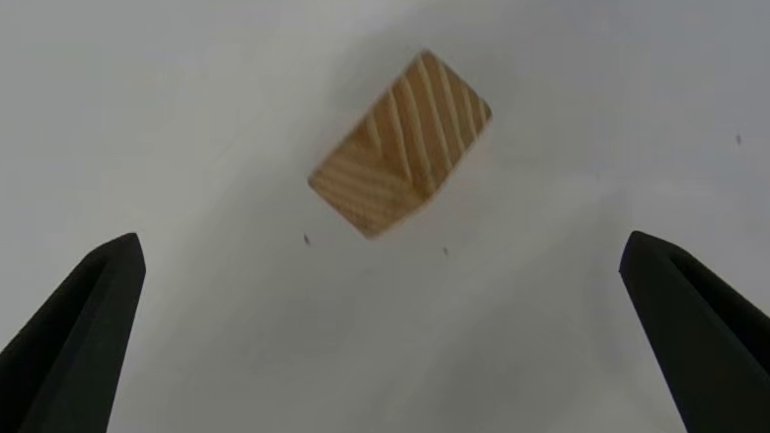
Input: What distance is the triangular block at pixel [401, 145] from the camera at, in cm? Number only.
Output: 15.4
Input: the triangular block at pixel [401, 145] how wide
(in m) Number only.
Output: 0.026
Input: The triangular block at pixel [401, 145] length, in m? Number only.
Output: 0.048
